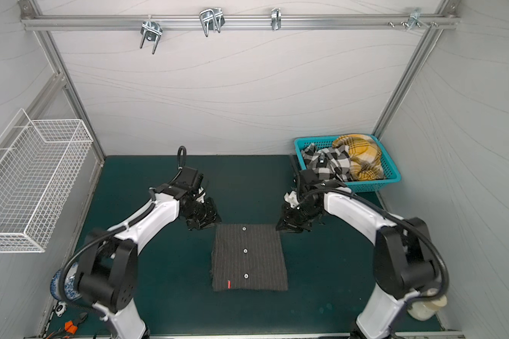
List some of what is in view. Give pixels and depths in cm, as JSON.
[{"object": "yellow plaid shirt", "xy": [365, 153], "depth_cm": 108.4}, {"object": "white wire basket", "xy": [15, 199], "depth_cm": 69.7}, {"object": "orange handled pliers", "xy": [70, 327], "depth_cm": 78.1}]
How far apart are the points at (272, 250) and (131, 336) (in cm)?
49.1
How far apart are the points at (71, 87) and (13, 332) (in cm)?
77.9
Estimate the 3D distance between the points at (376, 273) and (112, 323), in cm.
52.6
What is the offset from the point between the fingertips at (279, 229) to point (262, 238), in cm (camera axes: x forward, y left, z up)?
4.0, 5.0, -3.6
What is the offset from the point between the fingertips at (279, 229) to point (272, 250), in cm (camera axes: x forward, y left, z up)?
0.4, 2.1, -7.0
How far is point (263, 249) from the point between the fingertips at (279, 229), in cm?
8.4
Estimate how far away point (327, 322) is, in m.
0.812
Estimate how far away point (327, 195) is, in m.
0.665
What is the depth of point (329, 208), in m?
0.667
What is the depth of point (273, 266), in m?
0.886
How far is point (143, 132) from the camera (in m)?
1.168
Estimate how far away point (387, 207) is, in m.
1.129
